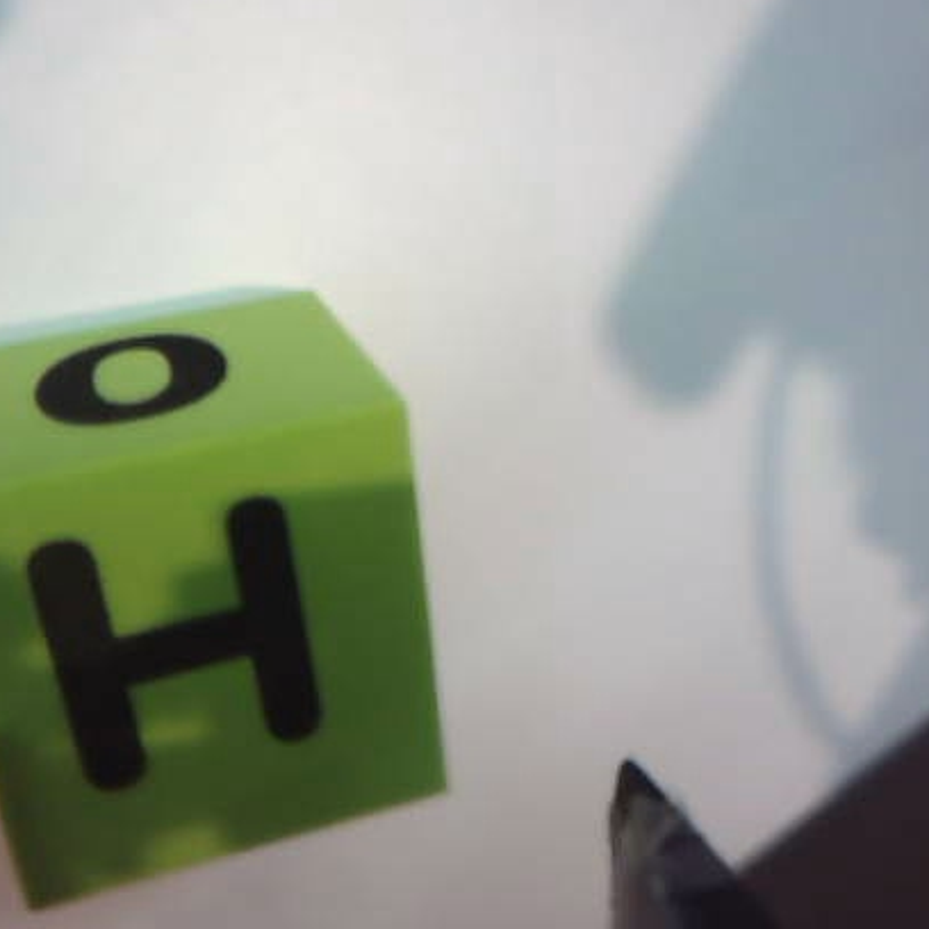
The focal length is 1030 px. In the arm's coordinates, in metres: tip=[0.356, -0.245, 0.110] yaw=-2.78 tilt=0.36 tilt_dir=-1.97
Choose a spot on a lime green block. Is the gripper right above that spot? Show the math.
Lime green block: pixel (133, 490)
Going straight down, the gripper lands at: (261, 677)
Error right in the image ≈ -0.013 m
Error up in the image ≈ 0.024 m
Image right, in the arm's axes = (cos(yaw), sin(yaw)) = (cos(-2.78), sin(-2.78)) = (-0.935, -0.354)
Image up, in the arm's axes = (-sin(yaw), cos(yaw)) = (0.354, -0.935)
Move = error right · image right + error up · image up = -0.013 · (-0.935, -0.354) + 0.024 · (0.354, -0.935) = (0.021, -0.018) m
Goal = tip + move = (0.356, -0.245) + (0.021, -0.018) = (0.377, -0.263) m
Distance to move = √(0.021² + (-0.018)²) = 0.028 m
Lined up (within 0.02 m)? 0.028 ≥ 0.02, so no
